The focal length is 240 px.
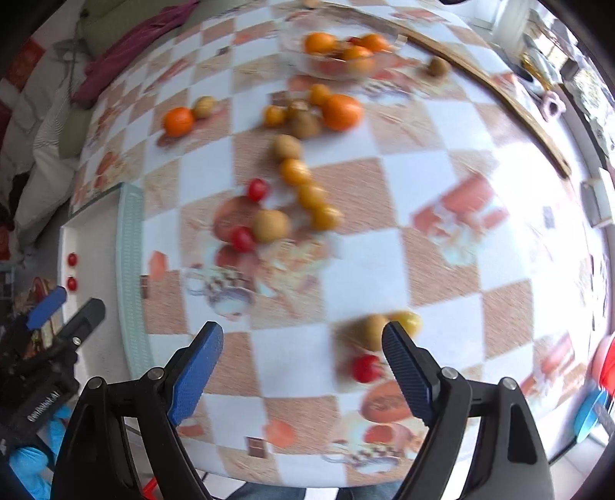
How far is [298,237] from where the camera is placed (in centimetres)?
18.9

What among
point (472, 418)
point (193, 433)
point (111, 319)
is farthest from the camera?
point (111, 319)

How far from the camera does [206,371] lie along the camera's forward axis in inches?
3.47

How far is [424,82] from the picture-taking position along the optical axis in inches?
6.90

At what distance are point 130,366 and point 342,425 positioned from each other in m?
0.211

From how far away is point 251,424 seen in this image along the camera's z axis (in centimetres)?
18.3

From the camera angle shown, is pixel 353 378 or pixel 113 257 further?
pixel 113 257

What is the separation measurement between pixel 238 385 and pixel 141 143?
1.080 ft

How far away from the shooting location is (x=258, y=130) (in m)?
0.206

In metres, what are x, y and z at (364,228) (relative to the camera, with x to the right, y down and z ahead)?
(0.048, -0.026, 0.179)

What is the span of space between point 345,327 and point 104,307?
0.189 m

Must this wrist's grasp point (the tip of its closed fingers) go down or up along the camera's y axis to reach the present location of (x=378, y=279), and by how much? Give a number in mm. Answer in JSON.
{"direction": "up", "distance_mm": 23}

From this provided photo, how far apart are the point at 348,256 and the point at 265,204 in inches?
3.26

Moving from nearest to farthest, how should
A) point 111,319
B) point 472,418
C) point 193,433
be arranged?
point 472,418 → point 193,433 → point 111,319

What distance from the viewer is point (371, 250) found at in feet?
0.580

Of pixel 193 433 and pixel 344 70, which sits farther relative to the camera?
pixel 193 433

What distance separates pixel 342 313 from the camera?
0.582 ft

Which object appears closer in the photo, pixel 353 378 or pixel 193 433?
pixel 353 378

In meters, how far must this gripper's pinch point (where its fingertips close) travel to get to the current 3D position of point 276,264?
0.074

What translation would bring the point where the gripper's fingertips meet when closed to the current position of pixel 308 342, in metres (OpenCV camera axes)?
(0.004, 0.027, 0.052)

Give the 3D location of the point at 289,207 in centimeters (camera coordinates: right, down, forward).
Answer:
(-1.1, -4.5, 19.3)

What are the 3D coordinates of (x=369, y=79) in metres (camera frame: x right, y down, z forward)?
(0.071, -0.193, 0.188)

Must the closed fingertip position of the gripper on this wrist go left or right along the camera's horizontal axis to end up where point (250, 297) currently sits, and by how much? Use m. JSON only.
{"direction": "left", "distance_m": 0.045}

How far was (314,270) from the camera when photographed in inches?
7.26

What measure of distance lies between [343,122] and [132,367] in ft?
0.992

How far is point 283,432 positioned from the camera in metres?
0.175

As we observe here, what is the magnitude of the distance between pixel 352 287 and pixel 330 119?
0.137m
